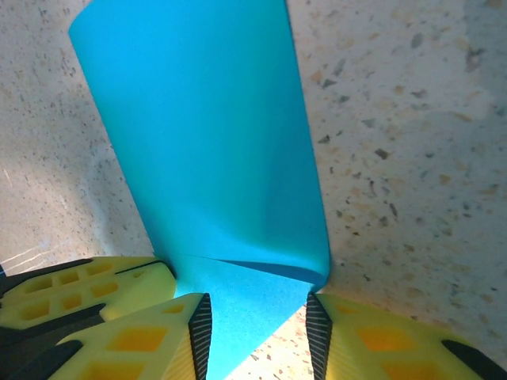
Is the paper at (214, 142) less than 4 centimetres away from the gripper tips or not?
Nope.
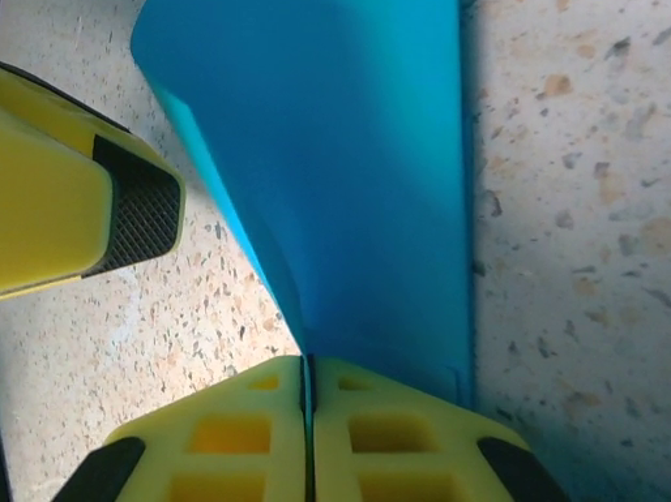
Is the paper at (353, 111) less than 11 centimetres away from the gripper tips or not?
Yep.
